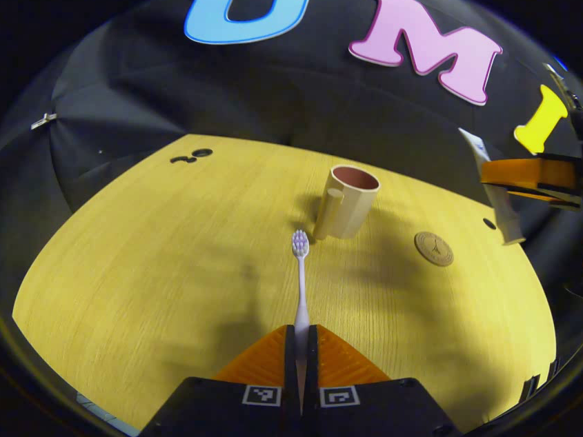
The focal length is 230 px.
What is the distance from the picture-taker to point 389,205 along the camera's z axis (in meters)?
0.43

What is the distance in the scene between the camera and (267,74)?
0.40 meters

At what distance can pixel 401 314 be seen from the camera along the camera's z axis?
23.1 centimetres

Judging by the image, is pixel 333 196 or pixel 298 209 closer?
pixel 333 196

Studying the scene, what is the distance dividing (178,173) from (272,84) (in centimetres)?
30.8

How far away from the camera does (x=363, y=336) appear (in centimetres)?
20.4

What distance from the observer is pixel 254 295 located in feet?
0.76

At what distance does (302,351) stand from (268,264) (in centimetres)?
17.4

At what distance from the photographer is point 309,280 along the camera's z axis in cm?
26.0

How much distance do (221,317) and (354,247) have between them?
0.22 metres

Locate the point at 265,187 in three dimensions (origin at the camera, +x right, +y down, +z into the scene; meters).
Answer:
(-0.050, -0.066, 0.412)

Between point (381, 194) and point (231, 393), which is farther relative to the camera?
point (381, 194)

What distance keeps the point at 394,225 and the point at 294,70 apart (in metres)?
0.43

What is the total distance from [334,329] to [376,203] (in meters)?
0.31

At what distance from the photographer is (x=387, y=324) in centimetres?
21.9

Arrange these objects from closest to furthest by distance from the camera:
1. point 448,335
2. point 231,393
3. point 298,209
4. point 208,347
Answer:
point 231,393
point 208,347
point 448,335
point 298,209

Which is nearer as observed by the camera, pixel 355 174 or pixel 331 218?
pixel 331 218

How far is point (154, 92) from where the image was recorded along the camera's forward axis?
428mm

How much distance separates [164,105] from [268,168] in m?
0.39

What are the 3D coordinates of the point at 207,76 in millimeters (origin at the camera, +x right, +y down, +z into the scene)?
(-210, -401, 408)

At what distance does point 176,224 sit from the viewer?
0.984ft

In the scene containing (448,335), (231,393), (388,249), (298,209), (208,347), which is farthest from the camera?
(298,209)

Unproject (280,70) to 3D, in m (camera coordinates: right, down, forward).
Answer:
(-0.030, -0.378, 0.392)
